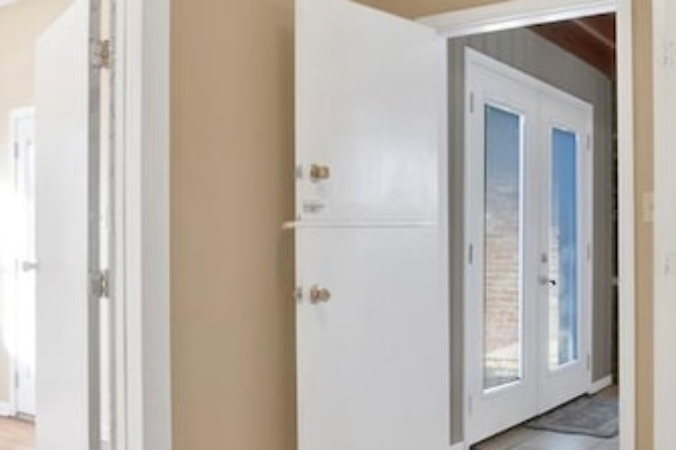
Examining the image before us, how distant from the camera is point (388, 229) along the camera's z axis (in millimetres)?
2974

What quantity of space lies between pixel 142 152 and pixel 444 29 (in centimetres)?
157

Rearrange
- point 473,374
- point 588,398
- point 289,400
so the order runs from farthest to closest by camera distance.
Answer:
point 588,398
point 473,374
point 289,400

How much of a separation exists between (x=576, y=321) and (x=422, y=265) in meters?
2.58

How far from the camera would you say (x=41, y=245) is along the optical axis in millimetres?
2856

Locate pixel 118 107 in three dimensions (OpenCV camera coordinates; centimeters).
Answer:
(-68, -36, 244)

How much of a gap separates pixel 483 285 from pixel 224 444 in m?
1.98

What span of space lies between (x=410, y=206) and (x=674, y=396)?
1212mm

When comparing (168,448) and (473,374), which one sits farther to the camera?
(473,374)

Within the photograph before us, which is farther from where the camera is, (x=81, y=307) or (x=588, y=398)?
(x=588, y=398)

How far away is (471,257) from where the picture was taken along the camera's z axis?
3992mm

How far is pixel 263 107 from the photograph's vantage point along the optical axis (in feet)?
9.36

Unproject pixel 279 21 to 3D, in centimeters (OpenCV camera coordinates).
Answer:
(-22, -75, 293)

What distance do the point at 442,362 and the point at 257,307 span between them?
915mm

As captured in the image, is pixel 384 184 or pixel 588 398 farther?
pixel 588 398

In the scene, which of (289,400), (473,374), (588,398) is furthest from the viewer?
(588,398)

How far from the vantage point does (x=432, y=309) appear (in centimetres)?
321

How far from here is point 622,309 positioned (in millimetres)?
2790

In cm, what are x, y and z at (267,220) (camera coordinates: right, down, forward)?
(-26, -1, 287)

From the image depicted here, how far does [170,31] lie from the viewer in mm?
2505

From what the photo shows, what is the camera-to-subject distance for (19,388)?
5.16 m

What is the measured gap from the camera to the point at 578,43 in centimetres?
541

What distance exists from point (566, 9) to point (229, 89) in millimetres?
1354
